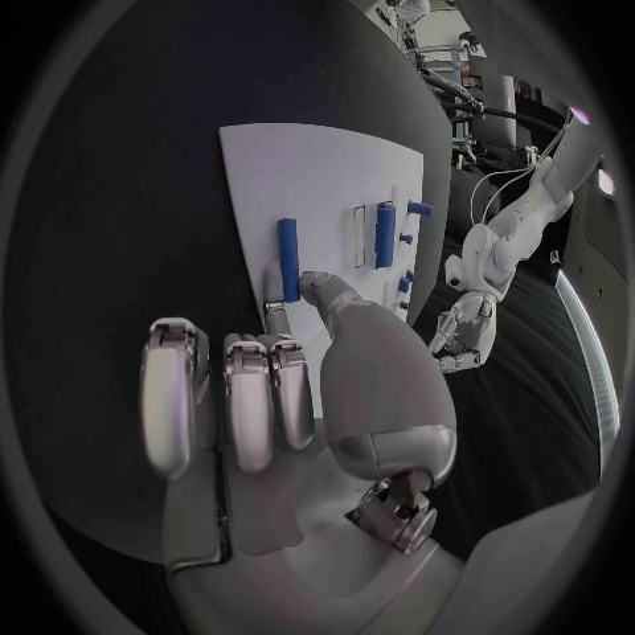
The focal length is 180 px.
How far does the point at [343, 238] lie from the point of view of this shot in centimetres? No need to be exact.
18
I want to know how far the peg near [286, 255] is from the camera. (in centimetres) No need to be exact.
13
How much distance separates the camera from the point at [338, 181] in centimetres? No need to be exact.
15
